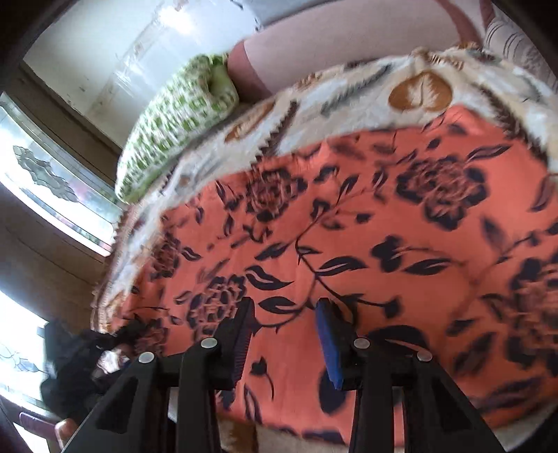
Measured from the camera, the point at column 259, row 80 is 41.6 centimeters away.
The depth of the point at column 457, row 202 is 11.5 centimeters.
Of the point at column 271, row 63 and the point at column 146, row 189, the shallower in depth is the point at column 271, row 63.
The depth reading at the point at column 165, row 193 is 46.4 centimeters.
